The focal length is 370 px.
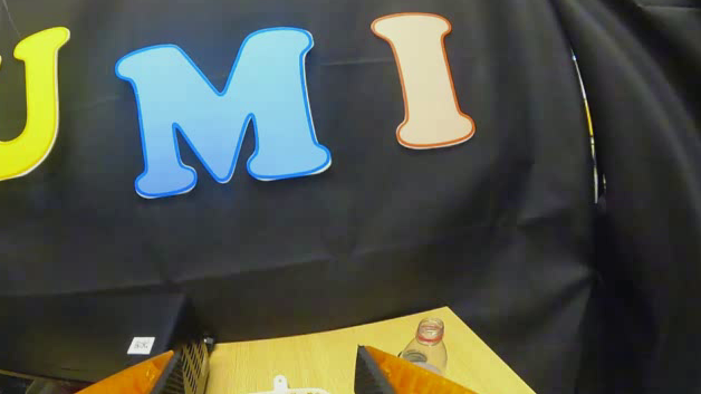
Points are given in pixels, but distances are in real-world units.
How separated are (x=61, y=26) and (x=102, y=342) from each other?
0.612 metres

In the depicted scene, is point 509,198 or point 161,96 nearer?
point 161,96

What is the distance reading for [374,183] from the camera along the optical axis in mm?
617

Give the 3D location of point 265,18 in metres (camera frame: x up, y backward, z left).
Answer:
(0.342, -0.521, 0.124)

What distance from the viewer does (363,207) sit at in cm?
62.1

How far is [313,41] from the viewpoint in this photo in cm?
54.8

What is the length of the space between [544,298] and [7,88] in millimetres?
1240

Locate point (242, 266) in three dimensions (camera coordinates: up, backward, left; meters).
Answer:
(-0.136, -0.584, 0.182)

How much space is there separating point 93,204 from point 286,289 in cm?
38.6

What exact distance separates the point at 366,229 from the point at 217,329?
35.4 cm

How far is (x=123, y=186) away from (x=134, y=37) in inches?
11.66

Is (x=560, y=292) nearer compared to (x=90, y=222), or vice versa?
(x=90, y=222)

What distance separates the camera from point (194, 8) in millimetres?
485

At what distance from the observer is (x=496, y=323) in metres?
0.731

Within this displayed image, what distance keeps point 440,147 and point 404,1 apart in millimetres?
321

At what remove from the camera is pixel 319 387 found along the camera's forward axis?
1.671ft

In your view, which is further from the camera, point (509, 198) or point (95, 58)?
point (509, 198)

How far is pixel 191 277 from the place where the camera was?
1.847 ft

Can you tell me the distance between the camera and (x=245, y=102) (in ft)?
1.737

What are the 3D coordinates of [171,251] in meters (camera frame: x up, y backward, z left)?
(-0.106, -0.544, 0.300)

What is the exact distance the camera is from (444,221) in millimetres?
668
